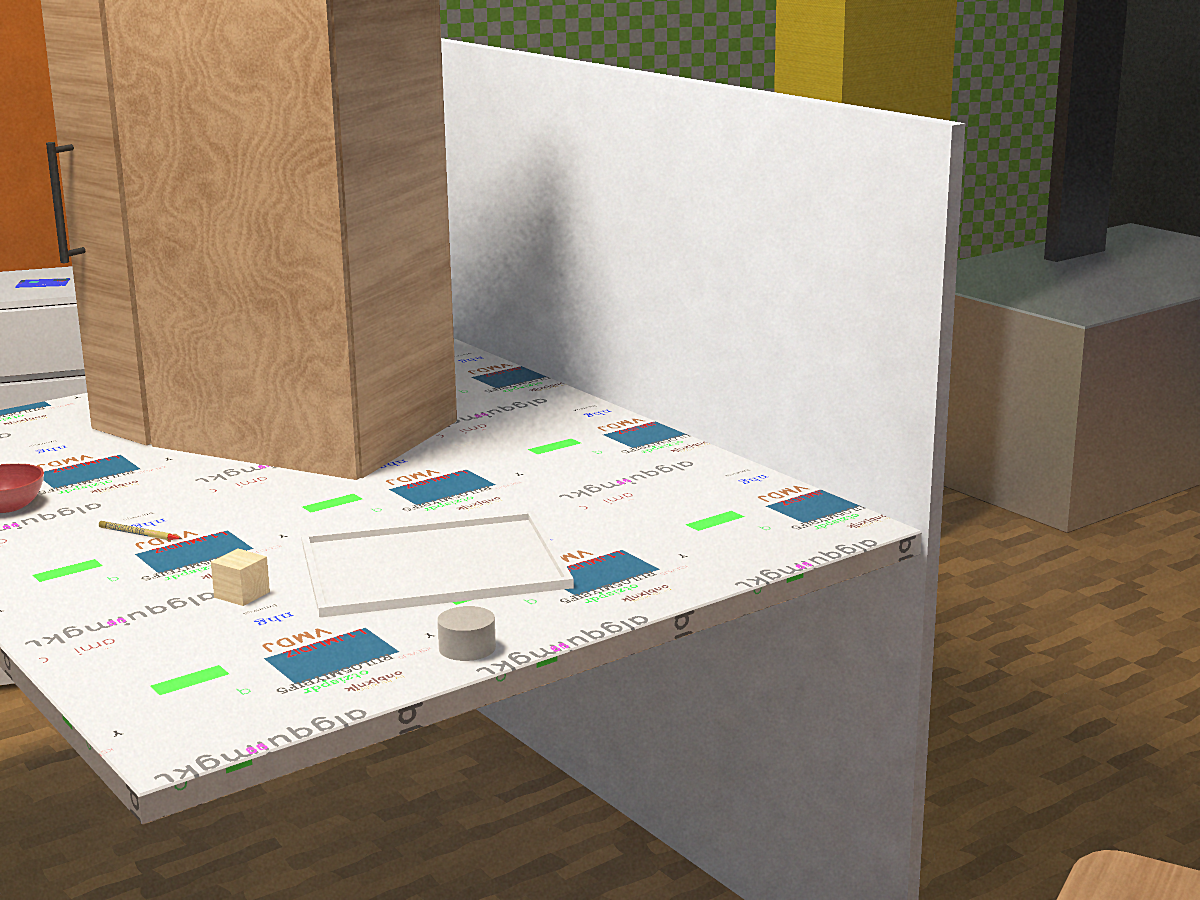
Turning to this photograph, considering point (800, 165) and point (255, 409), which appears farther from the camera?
point (255, 409)

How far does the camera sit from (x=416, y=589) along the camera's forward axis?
5.897 ft

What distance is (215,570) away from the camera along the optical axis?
177.7cm

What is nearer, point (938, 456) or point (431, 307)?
point (938, 456)

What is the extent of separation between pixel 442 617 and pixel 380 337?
21.66 inches

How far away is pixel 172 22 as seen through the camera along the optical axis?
6.605ft

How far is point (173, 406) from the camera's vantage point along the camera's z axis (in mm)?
2199

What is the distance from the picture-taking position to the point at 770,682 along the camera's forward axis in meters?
2.225

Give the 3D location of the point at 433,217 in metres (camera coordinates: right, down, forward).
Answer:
(-0.212, -0.296, 2.189)

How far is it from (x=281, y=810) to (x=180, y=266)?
0.914m

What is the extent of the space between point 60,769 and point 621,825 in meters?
0.907

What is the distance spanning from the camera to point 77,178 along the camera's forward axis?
85.24 inches

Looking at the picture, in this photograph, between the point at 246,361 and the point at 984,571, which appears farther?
the point at 984,571

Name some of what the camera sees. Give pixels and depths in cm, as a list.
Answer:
- cylinder (466, 633): 163.8 cm
- block (240, 577): 176.0 cm

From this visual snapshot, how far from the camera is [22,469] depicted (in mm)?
2070

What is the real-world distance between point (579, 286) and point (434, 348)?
0.846ft

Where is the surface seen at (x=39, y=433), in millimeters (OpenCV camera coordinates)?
(-747, -22, 2290)

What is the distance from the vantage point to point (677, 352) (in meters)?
2.237
